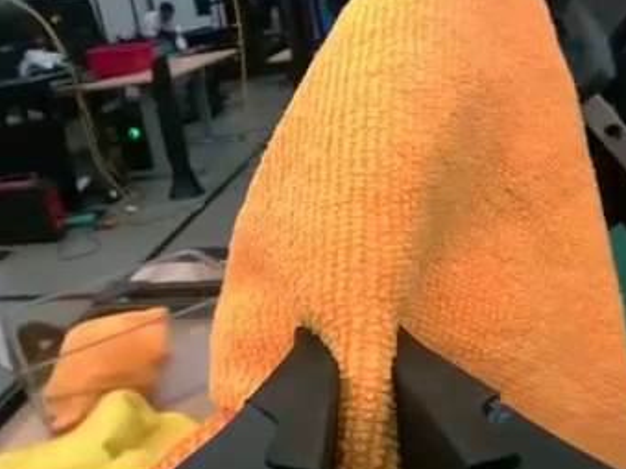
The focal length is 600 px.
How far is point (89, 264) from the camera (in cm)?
344.6
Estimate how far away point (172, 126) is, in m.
4.41
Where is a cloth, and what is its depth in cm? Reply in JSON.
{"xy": [115, 348], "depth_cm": 58.6}
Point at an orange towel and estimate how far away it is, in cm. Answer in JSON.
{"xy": [423, 228], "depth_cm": 11.6}
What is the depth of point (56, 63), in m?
4.45
